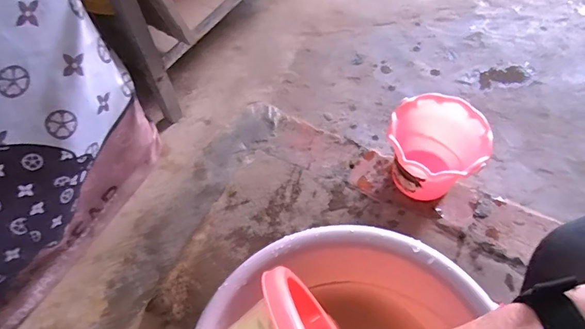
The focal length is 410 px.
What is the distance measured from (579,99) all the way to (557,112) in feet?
0.217

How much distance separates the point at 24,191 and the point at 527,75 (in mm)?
1021

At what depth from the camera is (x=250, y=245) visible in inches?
30.08

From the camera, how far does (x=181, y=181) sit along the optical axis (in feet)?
2.701

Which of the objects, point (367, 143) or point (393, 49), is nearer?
point (367, 143)

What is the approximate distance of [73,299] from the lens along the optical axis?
2.371ft

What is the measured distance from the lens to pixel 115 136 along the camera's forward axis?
709 mm

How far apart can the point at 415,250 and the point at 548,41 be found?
857 millimetres

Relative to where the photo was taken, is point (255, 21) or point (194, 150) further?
point (255, 21)

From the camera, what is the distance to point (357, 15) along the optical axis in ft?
3.541

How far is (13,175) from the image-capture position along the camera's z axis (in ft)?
1.838

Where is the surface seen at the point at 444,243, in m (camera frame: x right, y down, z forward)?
(0.272, 0.141, 0.733)

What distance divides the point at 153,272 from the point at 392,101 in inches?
24.16

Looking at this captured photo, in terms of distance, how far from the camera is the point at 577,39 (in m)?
1.021

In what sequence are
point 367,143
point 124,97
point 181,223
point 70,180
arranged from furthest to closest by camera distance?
1. point 367,143
2. point 181,223
3. point 124,97
4. point 70,180

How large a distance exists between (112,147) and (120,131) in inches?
1.20

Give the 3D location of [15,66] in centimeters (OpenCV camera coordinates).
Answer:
(-34.1, -12.1, 50.7)

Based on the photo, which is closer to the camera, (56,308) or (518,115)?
(56,308)

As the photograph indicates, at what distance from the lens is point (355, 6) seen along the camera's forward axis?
1.091 m

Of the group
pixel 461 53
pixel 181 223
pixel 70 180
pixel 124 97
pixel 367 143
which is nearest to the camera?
pixel 70 180

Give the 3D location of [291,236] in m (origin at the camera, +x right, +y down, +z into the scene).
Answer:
(-0.001, 0.080, 0.452)

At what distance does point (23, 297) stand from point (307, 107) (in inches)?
25.28

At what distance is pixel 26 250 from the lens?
59.9cm
